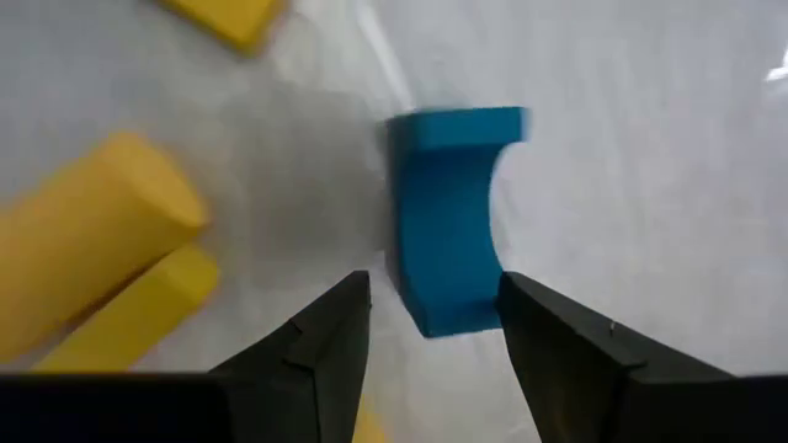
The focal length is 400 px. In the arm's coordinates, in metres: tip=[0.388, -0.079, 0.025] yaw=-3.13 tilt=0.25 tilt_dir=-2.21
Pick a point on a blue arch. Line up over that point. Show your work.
Blue arch: at (450, 217)
Spot straight below the gripper: (425, 281)
Gap right in the picture ~ 0.008 m
Gap up in the picture ~ 0.018 m
Picture right, in the arm's axes = (cos(yaw), sin(yaw)) = (cos(-3.13), sin(-3.13)) = (-1.000, -0.012)
Picture up, in the arm's axes = (-sin(yaw), cos(yaw)) = (0.012, -1.000)
Move = gap right * picture right + gap up * picture up = 0.008 * (-1.000, -0.012) + 0.018 * (0.012, -1.000) = (-0.008, -0.018) m
Goal = tip + move = (0.388, -0.079) + (-0.008, -0.018) = (0.380, -0.097) m
Distance to move = sqrt((-0.008)**2 + (-0.018)**2) = 0.01970 m
Lined up to begin with (within 0.02 m)? 0.01970 < 0.02, so yes
